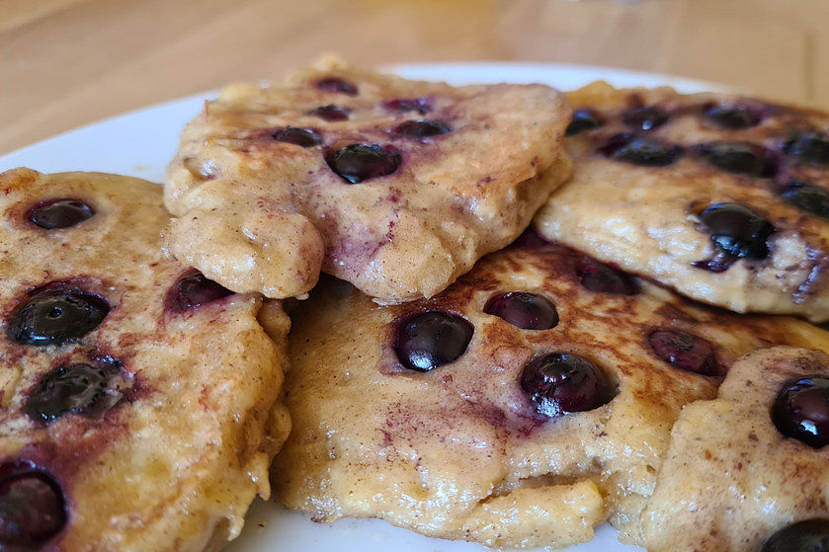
Measured from the camera, the blueberry seen at 821,410 is 16.0 centimetres away.
The span of the burst blueberry seen at 432,340 along its longest direction is 1.3 centimetres.
